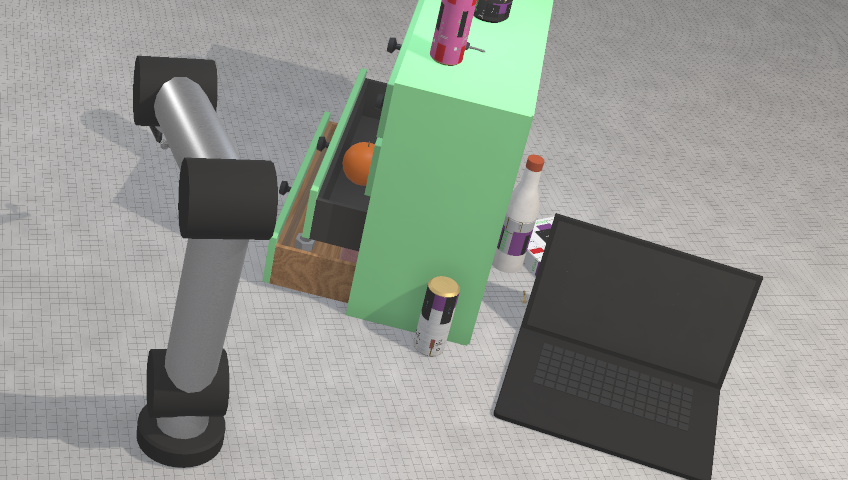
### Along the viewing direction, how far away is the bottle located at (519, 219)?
2.44 m.

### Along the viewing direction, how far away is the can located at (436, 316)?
2.21 m.

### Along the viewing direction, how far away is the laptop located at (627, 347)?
2.33 m.

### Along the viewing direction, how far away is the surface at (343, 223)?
2.23 m.

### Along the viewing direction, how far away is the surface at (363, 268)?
2.25 m.

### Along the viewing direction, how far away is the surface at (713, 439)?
2.22 m.

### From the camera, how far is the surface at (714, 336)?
2.30 m.

